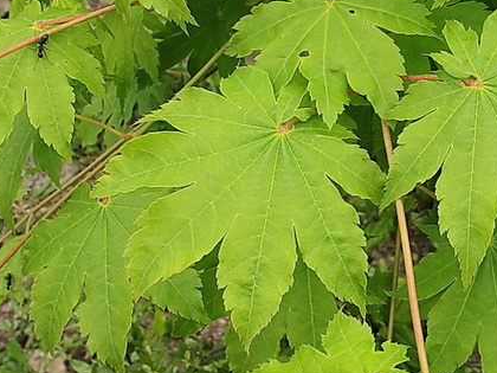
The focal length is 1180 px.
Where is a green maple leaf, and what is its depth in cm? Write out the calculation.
Position in the image: (247, 195)
Edges: (127, 146), (363, 243)
Apparent size = √((363 - 127)² + (243 - 146)²) = 255 px
True size ≈ 10.8 cm
Distance = focal length · true size / apparent size = 1180 · 10.8 / 255 = 50.0 cm
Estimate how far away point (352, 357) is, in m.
0.460
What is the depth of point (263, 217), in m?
0.495
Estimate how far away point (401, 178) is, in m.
0.489
